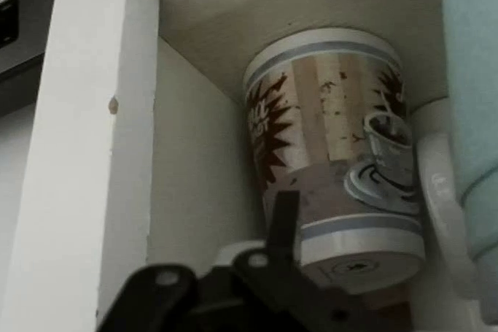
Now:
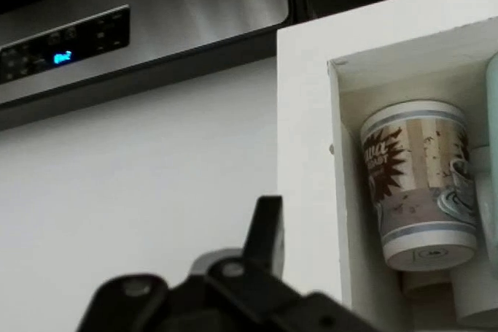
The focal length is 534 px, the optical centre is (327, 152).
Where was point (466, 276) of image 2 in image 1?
[424, 297]
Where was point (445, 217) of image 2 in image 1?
[360, 208]
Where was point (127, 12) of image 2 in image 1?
[16, 0]
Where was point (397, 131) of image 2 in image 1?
[280, 80]
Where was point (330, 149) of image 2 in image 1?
[111, 105]
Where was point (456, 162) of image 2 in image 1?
[375, 117]
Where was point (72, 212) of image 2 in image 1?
out of view
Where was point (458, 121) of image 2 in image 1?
[378, 55]
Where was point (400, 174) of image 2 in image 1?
[286, 145]
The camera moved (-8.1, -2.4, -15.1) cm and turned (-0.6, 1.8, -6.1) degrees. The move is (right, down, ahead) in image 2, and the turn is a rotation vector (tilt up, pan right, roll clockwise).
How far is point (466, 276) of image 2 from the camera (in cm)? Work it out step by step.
Same point in image 1: (424, 297)
Lens distortion: small
Without the rotation = (424, 297) rotated by (0.6, -1.8, 6.1) degrees = (391, 299)
Shift in x = 391 - 466 = -75 px
Pixels from centre = 391 - 327 = 64 px
Depth = (focal length * move right - pixels from centre * move ahead) / shift = (534 * (-8.1) - 64 * (-15.1)) / (-75) = (-4325.4 - (-966.4)) / (-75) = -3359 / (-75) = 44.8 cm
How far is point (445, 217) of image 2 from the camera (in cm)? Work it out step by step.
Same point in image 1: (360, 208)
Lens distortion: small
Without the rotation = (360, 208) rotated by (0.6, -1.8, 6.1) degrees = (337, 205)
Shift in x = 337 - 445 = -108 px
Pixels from centre = 337 - 327 = 10 px
Depth = (focal length * move right - pixels from centre * move ahead) / shift = (534 * (-8.1) - 10 * (-15.1)) / (-108) = (-4325.4 - (-151)) / (-108) = -4174.4 / (-108) = 38.7 cm
